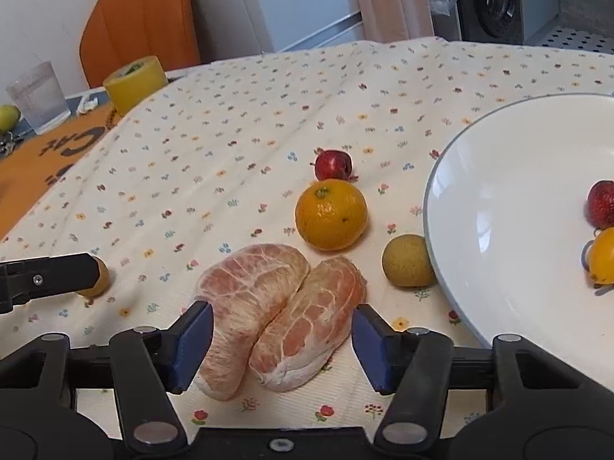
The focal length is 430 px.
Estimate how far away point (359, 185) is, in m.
0.268
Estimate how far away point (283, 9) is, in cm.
94.7
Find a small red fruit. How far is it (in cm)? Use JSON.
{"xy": [333, 165], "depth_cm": 26.4}
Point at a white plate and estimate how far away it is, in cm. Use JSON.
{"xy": [497, 199], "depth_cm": 20.1}
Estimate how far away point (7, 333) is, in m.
0.256
